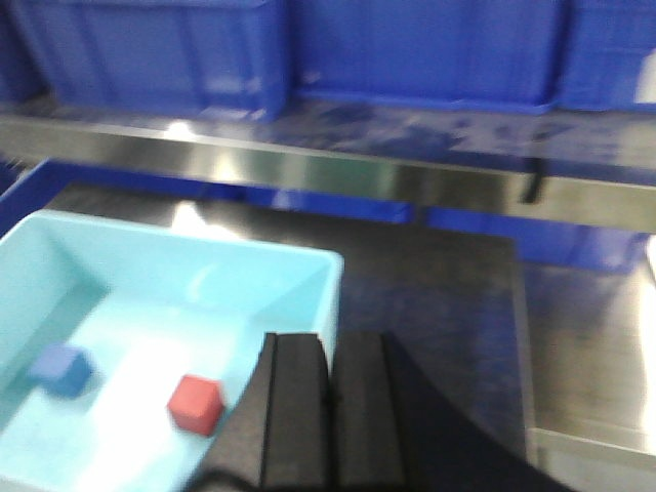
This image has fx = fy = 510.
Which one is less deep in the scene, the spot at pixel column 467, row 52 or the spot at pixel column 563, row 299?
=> The spot at pixel column 467, row 52
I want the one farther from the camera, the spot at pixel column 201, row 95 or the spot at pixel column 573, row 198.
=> The spot at pixel column 201, row 95
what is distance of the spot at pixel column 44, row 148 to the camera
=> 64.9 cm
